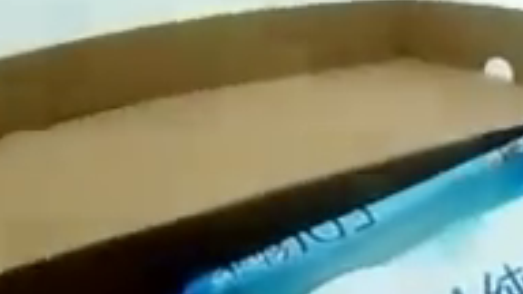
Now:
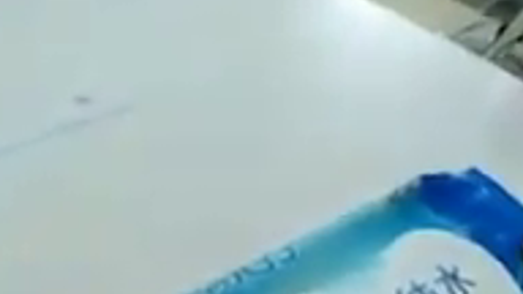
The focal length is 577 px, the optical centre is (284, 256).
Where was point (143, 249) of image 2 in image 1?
hidden
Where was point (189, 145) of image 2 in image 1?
out of view
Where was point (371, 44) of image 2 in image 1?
out of view
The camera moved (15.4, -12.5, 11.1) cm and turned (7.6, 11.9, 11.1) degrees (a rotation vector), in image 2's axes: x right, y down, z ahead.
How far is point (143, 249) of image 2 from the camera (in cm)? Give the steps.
Same point in image 1: hidden, so can't triangulate
Estimated depth ≈ 34.5 cm
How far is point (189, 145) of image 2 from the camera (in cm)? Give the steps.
Same point in image 1: out of view, so can't triangulate
Estimated depth ≈ 43.1 cm
